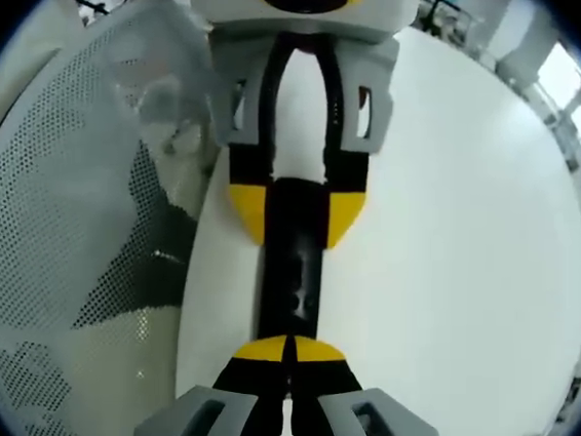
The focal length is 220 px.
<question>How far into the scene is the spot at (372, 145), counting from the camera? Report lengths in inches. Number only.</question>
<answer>4.1</answer>
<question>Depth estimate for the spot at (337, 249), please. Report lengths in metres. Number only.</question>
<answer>0.158</answer>
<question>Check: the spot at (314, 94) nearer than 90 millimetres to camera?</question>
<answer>No</answer>
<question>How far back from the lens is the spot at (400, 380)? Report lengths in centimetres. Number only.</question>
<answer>12.4</answer>
